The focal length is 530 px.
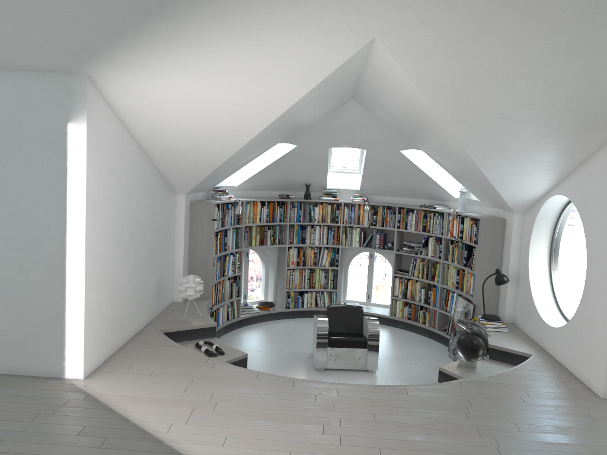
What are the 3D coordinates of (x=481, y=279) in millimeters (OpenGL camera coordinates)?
(2443, -927, -7205)

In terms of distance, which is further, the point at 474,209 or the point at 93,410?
the point at 474,209

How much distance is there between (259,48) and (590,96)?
2629 millimetres

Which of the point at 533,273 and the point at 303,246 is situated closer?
the point at 533,273

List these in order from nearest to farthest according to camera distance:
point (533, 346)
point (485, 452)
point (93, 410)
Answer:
point (485, 452), point (93, 410), point (533, 346)

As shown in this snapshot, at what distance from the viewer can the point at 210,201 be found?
757cm

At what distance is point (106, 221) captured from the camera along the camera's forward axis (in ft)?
16.0

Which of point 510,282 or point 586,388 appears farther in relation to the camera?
point 510,282

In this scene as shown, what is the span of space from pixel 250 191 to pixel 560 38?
5867mm

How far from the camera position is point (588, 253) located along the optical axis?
5.11 meters

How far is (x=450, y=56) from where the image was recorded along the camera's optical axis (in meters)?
3.79

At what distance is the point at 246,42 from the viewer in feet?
12.5

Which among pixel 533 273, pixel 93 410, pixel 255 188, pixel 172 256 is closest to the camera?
pixel 93 410

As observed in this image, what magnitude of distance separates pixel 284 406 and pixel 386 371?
295 cm

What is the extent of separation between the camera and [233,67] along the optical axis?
162 inches

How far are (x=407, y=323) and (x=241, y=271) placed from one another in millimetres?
2863

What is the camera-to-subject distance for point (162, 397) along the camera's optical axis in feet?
14.1

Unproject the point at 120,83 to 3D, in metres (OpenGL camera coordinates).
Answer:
(-1.55, 1.08, -4.45)

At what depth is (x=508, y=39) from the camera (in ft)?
11.7

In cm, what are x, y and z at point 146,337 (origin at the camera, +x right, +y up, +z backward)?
(-171, -137, -570)

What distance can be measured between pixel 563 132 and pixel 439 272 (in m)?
3.86

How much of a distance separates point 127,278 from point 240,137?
1.89 metres

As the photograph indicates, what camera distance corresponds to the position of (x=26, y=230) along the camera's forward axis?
4.48 metres
